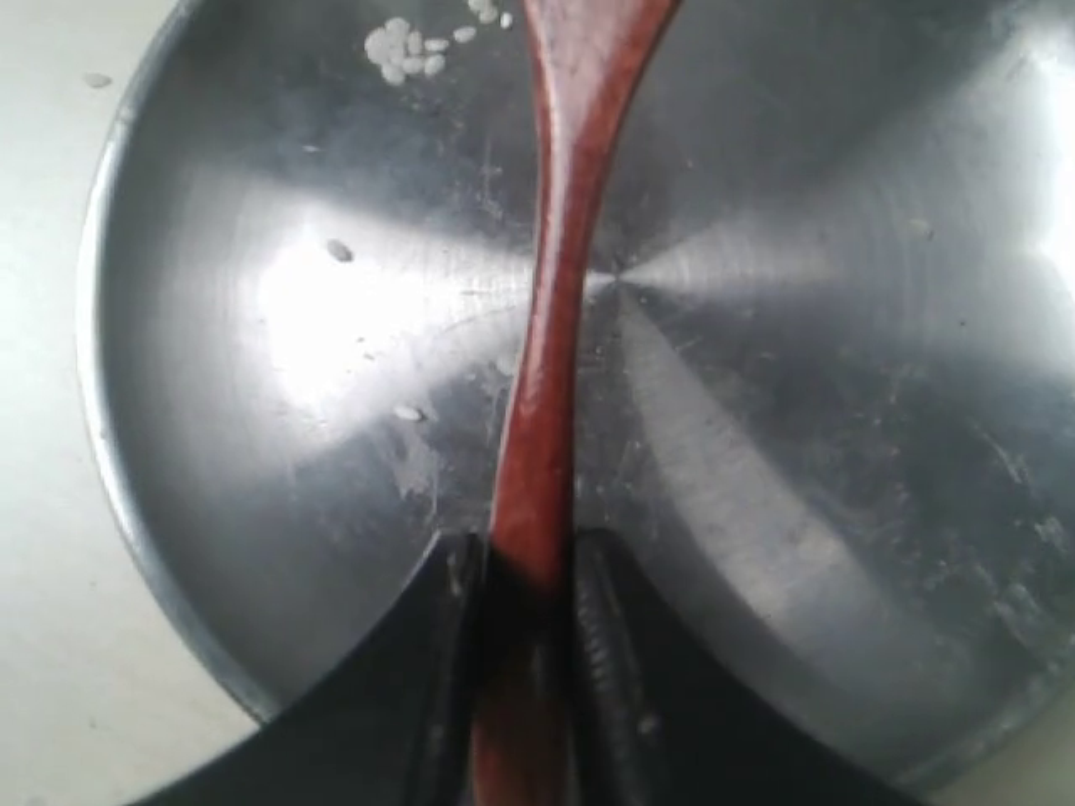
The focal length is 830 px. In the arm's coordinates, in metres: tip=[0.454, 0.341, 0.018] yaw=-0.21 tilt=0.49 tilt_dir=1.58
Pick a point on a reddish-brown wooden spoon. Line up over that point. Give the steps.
Reddish-brown wooden spoon: at (592, 46)
Going straight down, the gripper lands at: (531, 588)
Offset right in the image ~ 0.009 m
Offset up in the image ~ 0.070 m
Image right, in the arm's axes = (cos(yaw), sin(yaw)) = (cos(-0.21), sin(-0.21)) = (0.978, -0.208)
Image up, in the arm's axes = (-sin(yaw), cos(yaw)) = (0.208, 0.978)
Move = offset right * image right + offset up * image up = 0.009 * (0.978, -0.208) + 0.070 * (0.208, 0.978) = (0.023, 0.067) m
Goal = tip + move = (0.454, 0.341) + (0.023, 0.067) = (0.477, 0.408) m
Distance to move = sqrt(0.023**2 + 0.067**2) = 0.071 m
Already lined up (within 0.02 m)? 0.071 >= 0.02, so no
